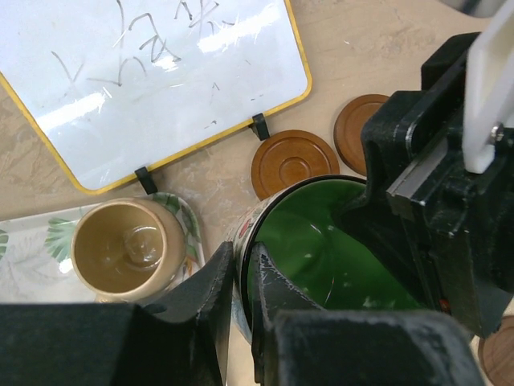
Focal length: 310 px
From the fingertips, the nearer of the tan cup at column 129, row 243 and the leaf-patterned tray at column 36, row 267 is the tan cup.
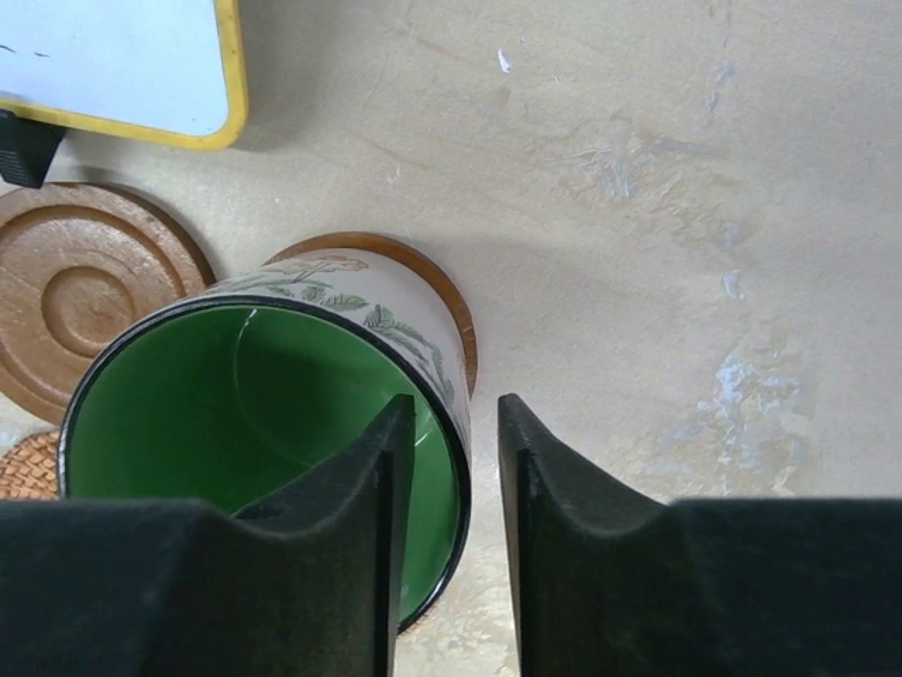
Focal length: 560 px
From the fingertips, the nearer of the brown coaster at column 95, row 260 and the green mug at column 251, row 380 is the green mug.
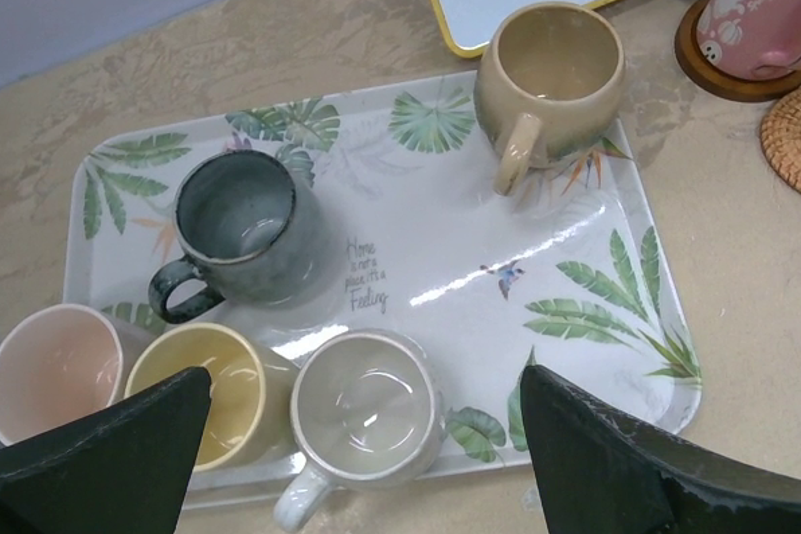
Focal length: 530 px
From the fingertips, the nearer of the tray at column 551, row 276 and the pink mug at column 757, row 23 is the tray.
